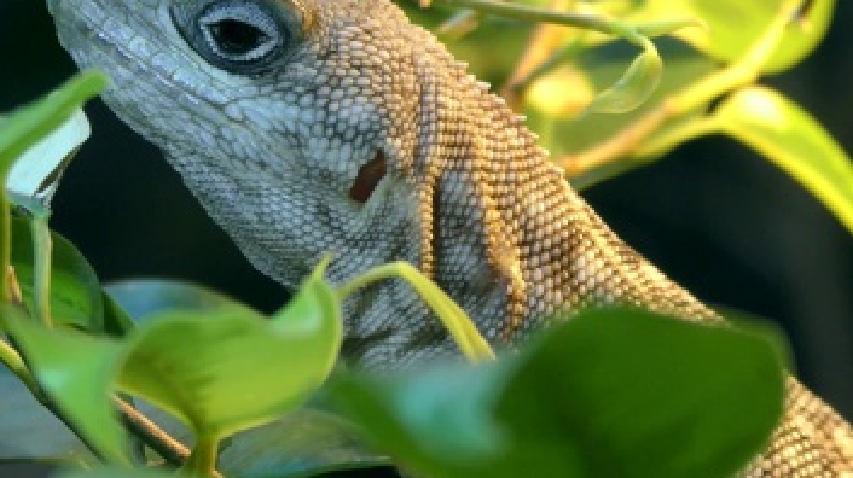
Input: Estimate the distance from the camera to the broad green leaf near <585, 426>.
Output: 16.9 centimetres.
